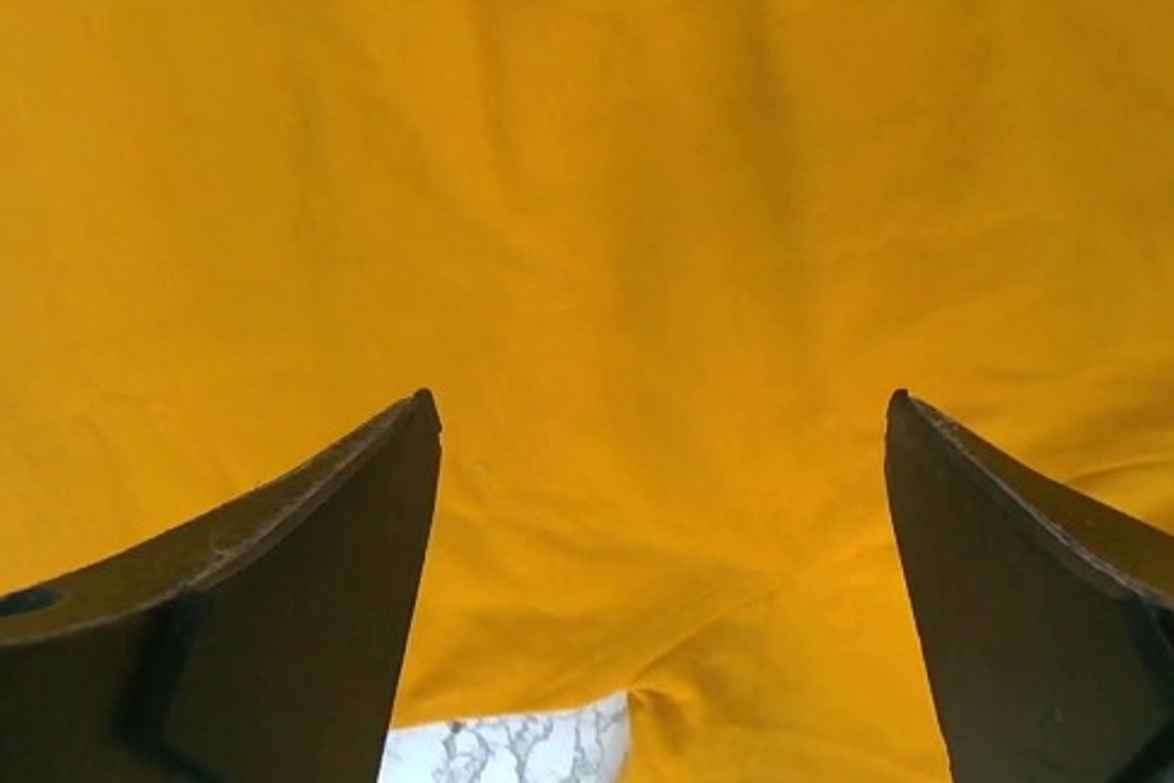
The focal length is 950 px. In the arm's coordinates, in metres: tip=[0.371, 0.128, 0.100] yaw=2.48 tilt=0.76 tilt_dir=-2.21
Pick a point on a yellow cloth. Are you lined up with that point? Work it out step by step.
Yellow cloth: at (663, 83)
Spot straight below the gripper: (671, 338)
Gap right in the picture: about -0.002 m
Gap up in the picture: about 0.061 m
Picture right, in the arm's axes = (cos(yaw), sin(yaw)) = (cos(2.48), sin(2.48)) = (-0.789, 0.614)
Picture up, in the arm's axes = (-sin(yaw), cos(yaw)) = (-0.614, -0.789)
Move = gap right * picture right + gap up * picture up = -0.002 * (-0.789, 0.614) + 0.061 * (-0.614, -0.789) = (-0.036, -0.049) m
Target = tip + move = (0.371, 0.128) + (-0.036, -0.049) = (0.335, 0.079) m
Distance to move = sqrt((-0.036)^2 + (-0.049)^2) = 0.061 m
Lined up (within 0.02 m)? 0.061 >= 0.02, so no
